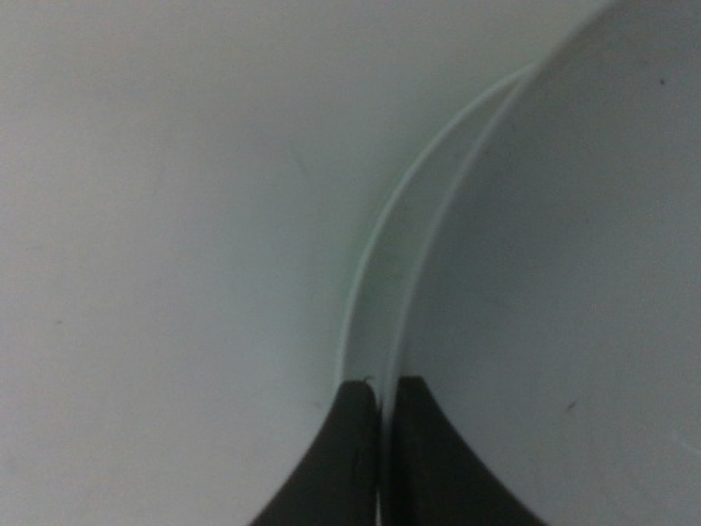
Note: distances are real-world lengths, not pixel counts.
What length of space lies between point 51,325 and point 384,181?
9.2cm

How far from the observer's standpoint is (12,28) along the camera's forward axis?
15.3 cm

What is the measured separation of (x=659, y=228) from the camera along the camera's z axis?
150 millimetres

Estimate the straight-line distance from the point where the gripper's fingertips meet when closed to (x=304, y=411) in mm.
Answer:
65

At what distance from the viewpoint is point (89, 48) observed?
158 millimetres

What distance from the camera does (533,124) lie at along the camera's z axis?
0.14 meters

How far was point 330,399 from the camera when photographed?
0.603 feet

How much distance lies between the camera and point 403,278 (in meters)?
0.18

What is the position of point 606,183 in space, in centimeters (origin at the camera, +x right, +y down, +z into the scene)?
(5.7, -1.8, 14.7)

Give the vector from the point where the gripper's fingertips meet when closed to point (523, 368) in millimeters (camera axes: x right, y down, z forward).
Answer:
(33, -7, 30)

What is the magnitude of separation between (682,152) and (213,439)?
13.4cm

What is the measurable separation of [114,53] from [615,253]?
4.98 inches

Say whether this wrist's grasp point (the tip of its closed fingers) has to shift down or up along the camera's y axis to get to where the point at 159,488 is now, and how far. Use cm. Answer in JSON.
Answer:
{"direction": "down", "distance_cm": 2.6}

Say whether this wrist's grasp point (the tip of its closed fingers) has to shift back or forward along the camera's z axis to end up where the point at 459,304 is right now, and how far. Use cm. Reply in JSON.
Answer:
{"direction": "forward", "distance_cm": 2.8}

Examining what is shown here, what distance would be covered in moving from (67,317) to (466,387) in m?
0.10

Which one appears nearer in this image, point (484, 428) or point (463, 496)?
point (463, 496)

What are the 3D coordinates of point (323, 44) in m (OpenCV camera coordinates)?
(-0.007, -0.058, 0.177)

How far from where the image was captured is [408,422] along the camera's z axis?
9.9 centimetres

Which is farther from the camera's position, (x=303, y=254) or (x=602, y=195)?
(x=303, y=254)

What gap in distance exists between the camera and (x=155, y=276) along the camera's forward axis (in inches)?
6.55

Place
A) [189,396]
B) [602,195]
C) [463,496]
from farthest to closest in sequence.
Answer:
[189,396]
[602,195]
[463,496]

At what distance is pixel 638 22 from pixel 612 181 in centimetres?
3.5

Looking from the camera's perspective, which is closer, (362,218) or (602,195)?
(602,195)

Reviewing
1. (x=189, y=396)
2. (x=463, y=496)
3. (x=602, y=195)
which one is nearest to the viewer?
(x=463, y=496)

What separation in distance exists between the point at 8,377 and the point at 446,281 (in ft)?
0.34

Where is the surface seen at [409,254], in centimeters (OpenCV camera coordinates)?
(1.7, -0.2, 18.6)

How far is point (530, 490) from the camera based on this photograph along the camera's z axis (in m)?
0.15
